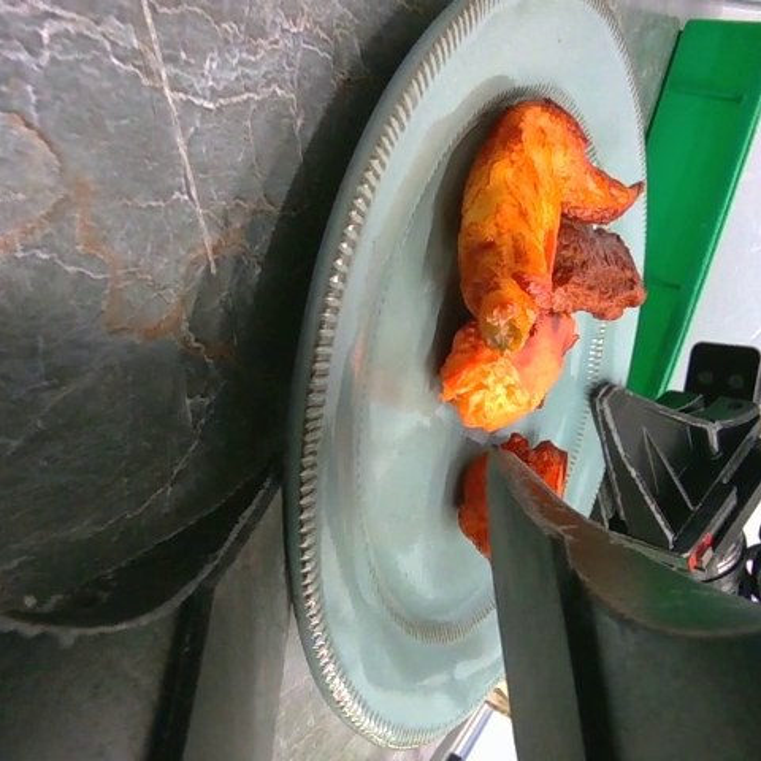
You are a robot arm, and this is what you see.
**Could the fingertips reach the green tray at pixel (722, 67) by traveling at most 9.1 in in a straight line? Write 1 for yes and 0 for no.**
0

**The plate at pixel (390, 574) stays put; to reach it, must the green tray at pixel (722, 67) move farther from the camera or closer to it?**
Closer

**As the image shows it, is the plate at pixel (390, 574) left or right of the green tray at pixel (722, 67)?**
Left

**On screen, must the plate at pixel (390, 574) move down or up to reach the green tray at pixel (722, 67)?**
Up

